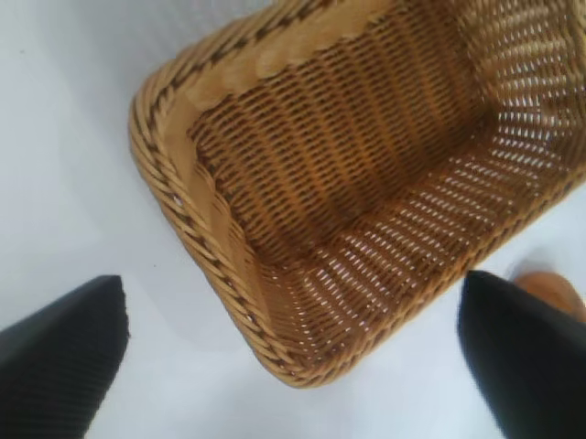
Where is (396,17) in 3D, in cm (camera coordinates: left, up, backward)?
(-6.7, 13.0, -32.7)

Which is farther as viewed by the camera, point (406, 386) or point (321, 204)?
point (406, 386)

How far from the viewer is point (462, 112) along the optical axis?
370mm

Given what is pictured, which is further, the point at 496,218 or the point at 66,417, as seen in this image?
the point at 496,218

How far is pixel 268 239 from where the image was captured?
0.323 m

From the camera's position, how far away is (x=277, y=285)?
318 mm

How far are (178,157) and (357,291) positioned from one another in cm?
14.7

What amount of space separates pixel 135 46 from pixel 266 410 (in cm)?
27.5

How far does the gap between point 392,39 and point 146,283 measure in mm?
234

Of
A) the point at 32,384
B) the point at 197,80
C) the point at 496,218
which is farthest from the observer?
the point at 496,218

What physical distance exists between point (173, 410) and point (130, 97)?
0.702 ft

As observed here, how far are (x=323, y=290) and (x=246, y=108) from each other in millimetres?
131

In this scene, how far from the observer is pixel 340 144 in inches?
13.04

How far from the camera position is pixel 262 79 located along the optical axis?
29.7 centimetres

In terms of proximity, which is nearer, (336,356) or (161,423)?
(336,356)

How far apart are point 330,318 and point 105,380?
19.9 centimetres

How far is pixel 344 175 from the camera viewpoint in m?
0.337

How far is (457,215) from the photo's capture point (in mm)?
333

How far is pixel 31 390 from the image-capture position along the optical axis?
83 millimetres

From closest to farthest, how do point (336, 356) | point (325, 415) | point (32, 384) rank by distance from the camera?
1. point (32, 384)
2. point (336, 356)
3. point (325, 415)

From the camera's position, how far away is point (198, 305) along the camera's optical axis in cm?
32.4

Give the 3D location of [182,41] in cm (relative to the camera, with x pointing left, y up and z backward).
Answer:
(7.1, 10.1, -28.9)

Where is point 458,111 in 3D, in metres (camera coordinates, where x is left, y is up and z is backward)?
(-0.124, 0.075, -0.368)
